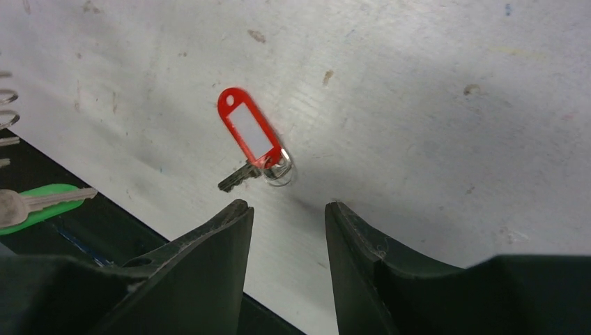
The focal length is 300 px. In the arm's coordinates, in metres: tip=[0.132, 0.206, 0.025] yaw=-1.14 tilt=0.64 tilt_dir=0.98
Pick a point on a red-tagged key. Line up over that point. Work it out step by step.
Red-tagged key: at (242, 118)
Where the gripper would land: (302, 186)
Gap right in the picture ≈ -0.035 m
Gap up in the picture ≈ 0.036 m
Picture right, in the arm's axes = (cos(yaw), sin(yaw)) = (cos(-1.14), sin(-1.14)) = (0.418, -0.909)
Picture up, in the arm's axes = (-sin(yaw), cos(yaw)) = (0.909, 0.418)
Move = gap right * picture right + gap up * picture up = -0.035 * (0.418, -0.909) + 0.036 * (0.909, 0.418) = (0.018, 0.047) m
Goal = tip + move = (0.132, 0.206) + (0.018, 0.047) = (0.150, 0.253) m
Length of the move = sqrt(0.018^2 + 0.047^2) = 0.050 m
Lined up already (within 0.02 m)? 0.050 >= 0.02, so no
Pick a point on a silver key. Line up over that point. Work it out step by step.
Silver key: at (19, 205)
Where the gripper would land: (302, 186)
Gap right in the picture ≈ -0.117 m
Gap up in the picture ≈ 0.002 m
Picture right, in the arm's axes = (cos(yaw), sin(yaw)) = (cos(-1.14), sin(-1.14)) = (0.418, -0.909)
Picture up, in the arm's axes = (-sin(yaw), cos(yaw)) = (0.909, 0.418)
Move = gap right * picture right + gap up * picture up = -0.117 * (0.418, -0.909) + 0.002 * (0.909, 0.418) = (-0.047, 0.107) m
Goal = tip + move = (0.132, 0.206) + (-0.047, 0.107) = (0.085, 0.313) m
Length of the move = sqrt((-0.047)^2 + 0.107^2) = 0.117 m
Lined up already (within 0.02 m)? 0.117 >= 0.02, so no
